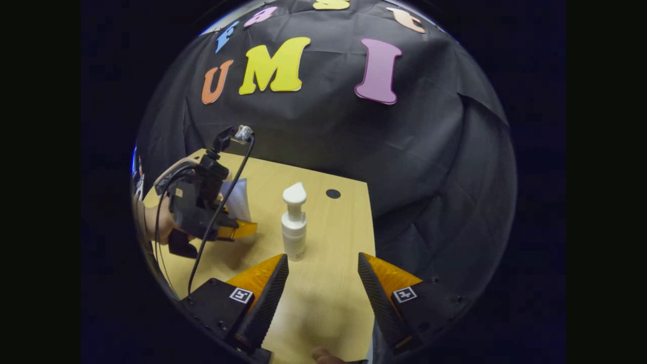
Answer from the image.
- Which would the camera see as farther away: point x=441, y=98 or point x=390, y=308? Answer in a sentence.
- The more distant is point x=441, y=98.
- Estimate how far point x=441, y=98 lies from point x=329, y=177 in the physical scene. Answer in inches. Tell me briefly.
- About 25.2 inches apart.
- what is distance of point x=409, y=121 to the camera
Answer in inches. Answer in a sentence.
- It's about 20.7 inches away.
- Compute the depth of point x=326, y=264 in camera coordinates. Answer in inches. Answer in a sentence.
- That's 14.5 inches.
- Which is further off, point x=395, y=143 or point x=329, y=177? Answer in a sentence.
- Point x=329, y=177 is the farther one.
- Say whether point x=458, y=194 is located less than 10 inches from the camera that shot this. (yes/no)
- no
